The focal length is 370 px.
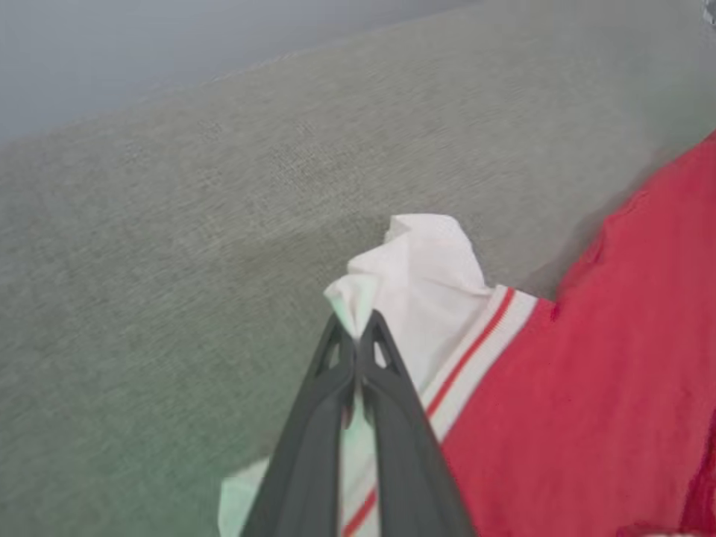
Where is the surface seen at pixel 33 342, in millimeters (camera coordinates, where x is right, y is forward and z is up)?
(-123, 136, -28)

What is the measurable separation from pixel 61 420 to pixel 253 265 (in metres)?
0.090

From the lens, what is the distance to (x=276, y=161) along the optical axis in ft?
0.572

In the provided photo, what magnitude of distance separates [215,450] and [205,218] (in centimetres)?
9.7

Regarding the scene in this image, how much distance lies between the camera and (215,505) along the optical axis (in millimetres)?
135

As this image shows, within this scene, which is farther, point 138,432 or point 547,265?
point 547,265

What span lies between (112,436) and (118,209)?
9.1 cm

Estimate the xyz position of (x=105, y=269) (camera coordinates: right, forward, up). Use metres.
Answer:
(-0.105, 0.150, 0.000)

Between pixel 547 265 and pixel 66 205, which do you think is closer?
pixel 66 205

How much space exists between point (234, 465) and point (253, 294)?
0.220 feet

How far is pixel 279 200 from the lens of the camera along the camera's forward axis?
0.568 feet

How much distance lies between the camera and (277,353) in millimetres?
155

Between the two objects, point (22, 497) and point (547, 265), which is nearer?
point (22, 497)

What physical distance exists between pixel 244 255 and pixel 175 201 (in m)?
0.039

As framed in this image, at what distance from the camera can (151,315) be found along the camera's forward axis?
14.9 centimetres

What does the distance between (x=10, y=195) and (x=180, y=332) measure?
3.60 inches

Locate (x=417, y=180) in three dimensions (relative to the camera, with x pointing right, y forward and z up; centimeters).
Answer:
(3.0, 18.5, 4.6)

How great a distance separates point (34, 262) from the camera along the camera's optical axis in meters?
0.144

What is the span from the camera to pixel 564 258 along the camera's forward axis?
8.13 inches

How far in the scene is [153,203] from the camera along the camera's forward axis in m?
0.159

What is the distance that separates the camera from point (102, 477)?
0.128m
